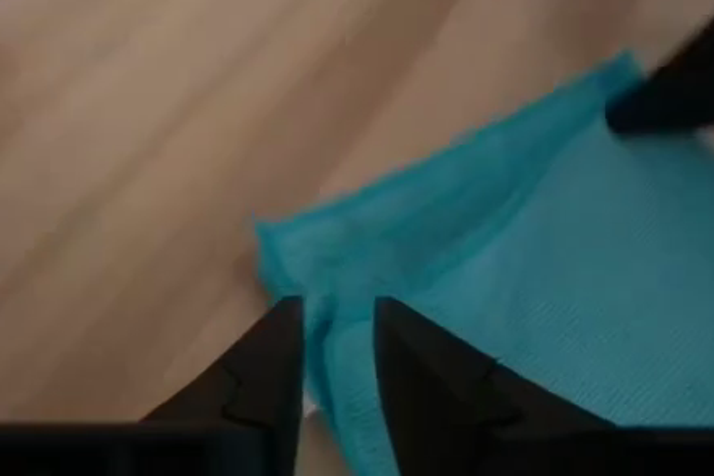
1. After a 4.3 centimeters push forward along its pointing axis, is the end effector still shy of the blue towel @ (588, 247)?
yes
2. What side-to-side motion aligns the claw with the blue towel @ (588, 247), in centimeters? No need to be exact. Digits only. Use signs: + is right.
10
